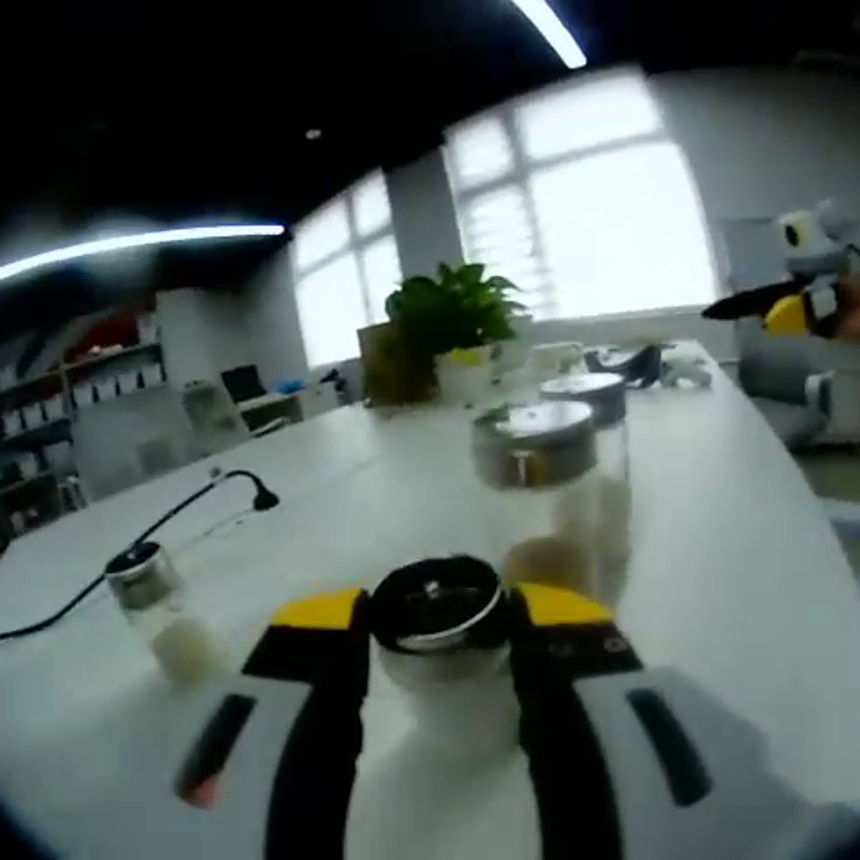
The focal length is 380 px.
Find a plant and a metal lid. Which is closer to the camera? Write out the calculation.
Plant: pixel (457, 309), depth ≈ 94.1 cm
Metal lid: pixel (529, 447), depth ≈ 14.2 cm
Depths: 14.2 < 94.1
Closer to the camera: metal lid
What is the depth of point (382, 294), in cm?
329.6
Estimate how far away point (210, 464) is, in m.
0.803
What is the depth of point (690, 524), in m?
0.239
